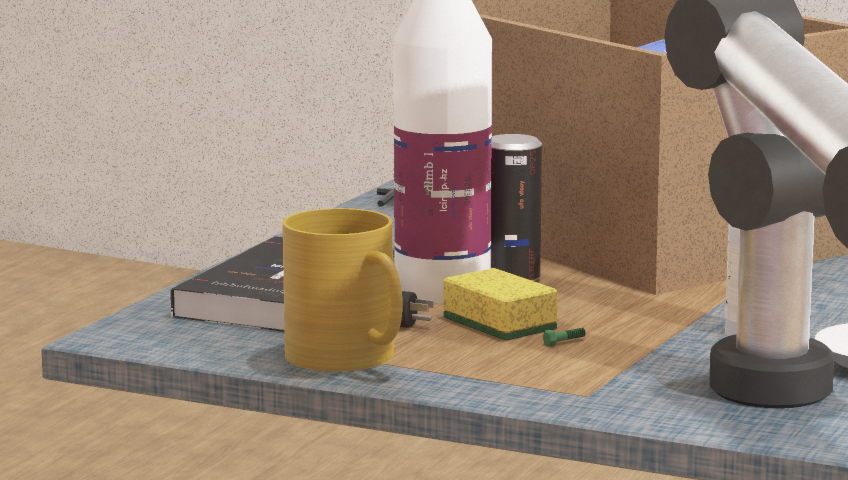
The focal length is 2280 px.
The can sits 2.1 meters from the camera.
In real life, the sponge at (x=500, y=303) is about 0.1 meters long.
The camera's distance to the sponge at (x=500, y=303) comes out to 1.9 meters.
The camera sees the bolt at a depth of 1.9 meters.
